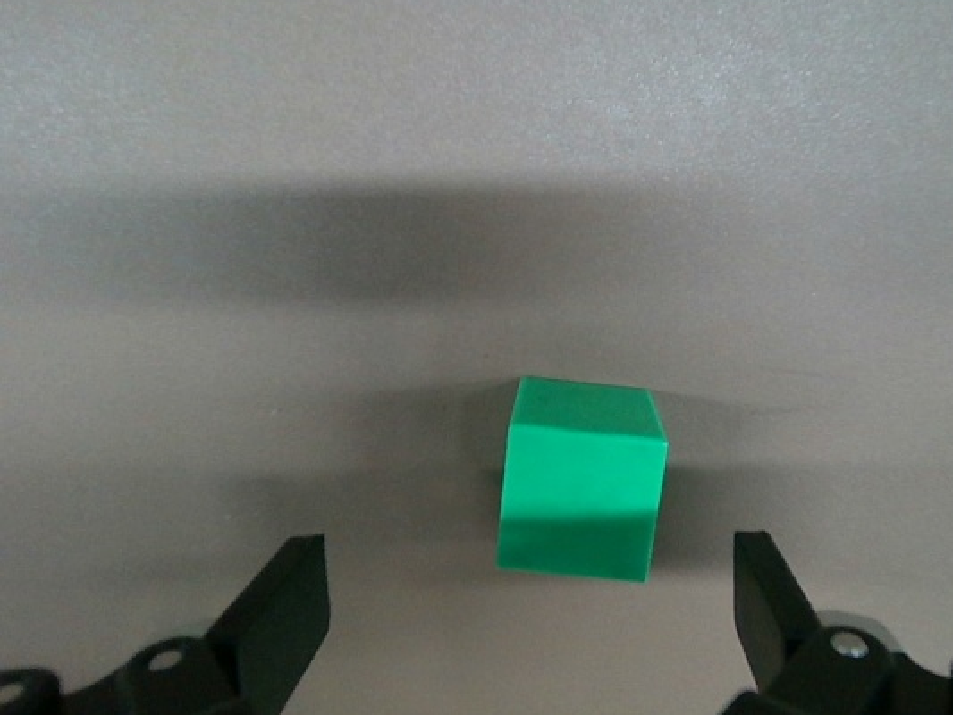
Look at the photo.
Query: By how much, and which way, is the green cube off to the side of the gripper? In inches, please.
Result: 0.5 right
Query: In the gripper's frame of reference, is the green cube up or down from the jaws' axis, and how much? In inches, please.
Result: 1.0 up
